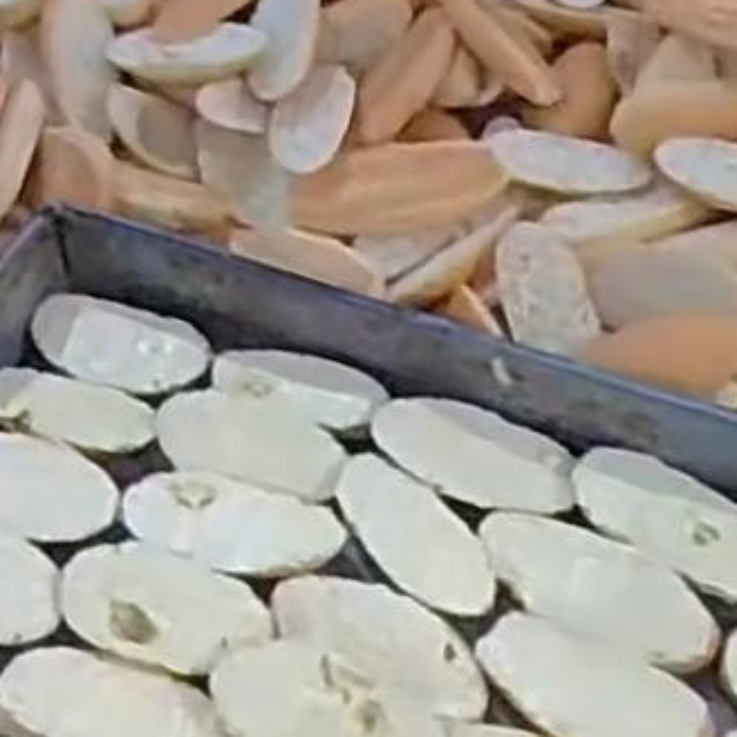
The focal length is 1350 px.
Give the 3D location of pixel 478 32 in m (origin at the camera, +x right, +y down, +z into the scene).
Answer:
(0.055, -0.168, 0.669)

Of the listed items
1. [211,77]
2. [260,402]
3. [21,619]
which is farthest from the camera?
[211,77]

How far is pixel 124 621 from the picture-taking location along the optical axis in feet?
1.74

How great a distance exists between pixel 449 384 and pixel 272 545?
98mm

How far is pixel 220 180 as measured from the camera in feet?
2.22

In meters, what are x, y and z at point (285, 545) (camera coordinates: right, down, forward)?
(-0.034, 0.070, 0.551)

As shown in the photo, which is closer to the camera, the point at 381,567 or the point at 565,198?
the point at 381,567

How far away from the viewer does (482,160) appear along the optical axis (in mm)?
640

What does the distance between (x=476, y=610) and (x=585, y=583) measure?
0.04 m

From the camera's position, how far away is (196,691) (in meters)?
0.51

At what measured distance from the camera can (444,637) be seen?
0.53 meters

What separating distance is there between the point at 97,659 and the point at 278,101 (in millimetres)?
285

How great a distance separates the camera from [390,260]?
62.9cm

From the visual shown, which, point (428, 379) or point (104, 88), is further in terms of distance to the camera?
point (104, 88)

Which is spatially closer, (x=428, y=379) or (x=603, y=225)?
(x=428, y=379)

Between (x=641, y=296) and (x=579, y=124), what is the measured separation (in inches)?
5.05

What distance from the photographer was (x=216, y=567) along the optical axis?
544 mm

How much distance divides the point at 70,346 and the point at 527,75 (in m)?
0.26

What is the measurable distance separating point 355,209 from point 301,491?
14.0cm

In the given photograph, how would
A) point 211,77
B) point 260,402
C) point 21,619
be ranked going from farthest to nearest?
point 211,77
point 260,402
point 21,619

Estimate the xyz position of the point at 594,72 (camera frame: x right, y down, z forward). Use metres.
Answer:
(0.114, -0.149, 0.678)

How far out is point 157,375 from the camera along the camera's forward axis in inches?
23.73

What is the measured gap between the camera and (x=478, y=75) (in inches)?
26.56
